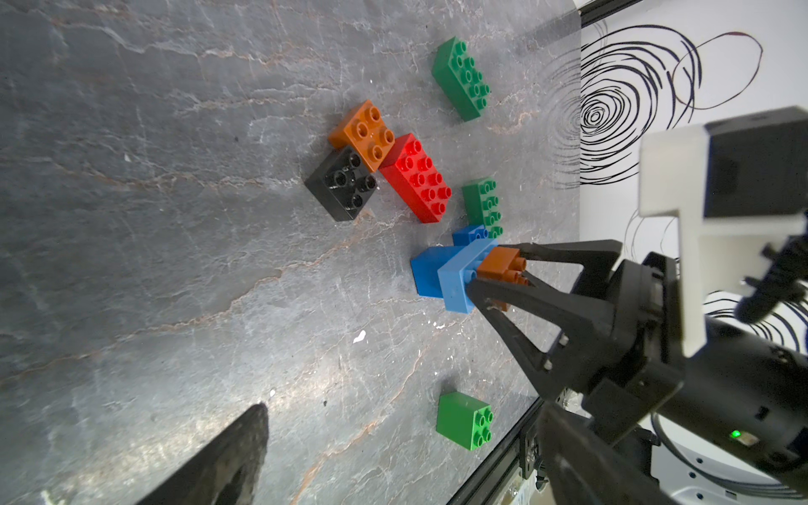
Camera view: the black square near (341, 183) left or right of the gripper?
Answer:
Left
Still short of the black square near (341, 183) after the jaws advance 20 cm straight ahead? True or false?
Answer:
False
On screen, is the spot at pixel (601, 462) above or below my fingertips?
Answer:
Below
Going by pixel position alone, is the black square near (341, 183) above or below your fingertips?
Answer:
Above
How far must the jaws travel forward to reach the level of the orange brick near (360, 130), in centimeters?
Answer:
13.1 cm
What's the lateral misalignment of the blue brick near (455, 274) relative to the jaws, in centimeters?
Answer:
3.8 cm to the right
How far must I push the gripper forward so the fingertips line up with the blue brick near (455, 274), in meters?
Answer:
0.108 m
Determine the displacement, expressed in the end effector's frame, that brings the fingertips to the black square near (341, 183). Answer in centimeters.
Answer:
3.6 cm to the left, 4.8 cm up, 10.6 cm forward
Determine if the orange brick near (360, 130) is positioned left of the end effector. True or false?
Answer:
True
